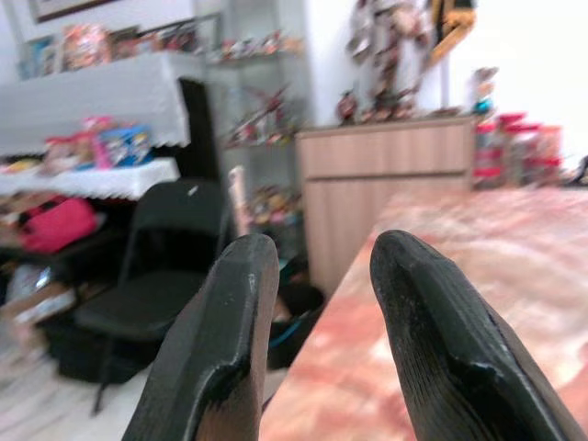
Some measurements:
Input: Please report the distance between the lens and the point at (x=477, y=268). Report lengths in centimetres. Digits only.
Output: 50.9
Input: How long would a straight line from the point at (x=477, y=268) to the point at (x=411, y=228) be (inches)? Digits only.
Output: 7.9
